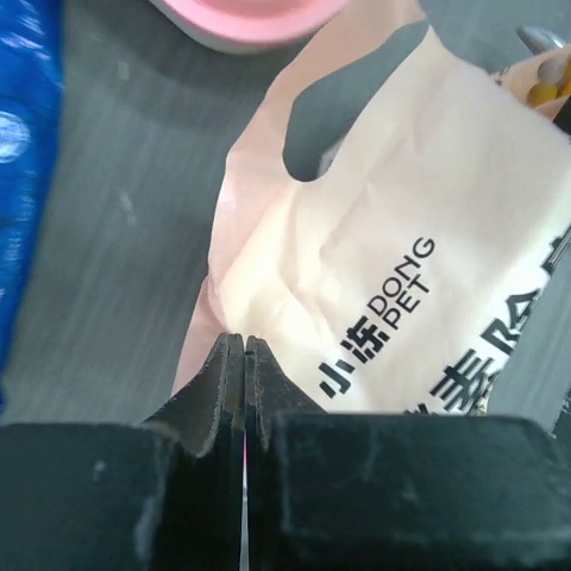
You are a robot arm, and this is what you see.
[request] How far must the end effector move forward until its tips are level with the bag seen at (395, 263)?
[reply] about 2.8cm
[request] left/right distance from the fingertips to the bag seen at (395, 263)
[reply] right by 5.3cm
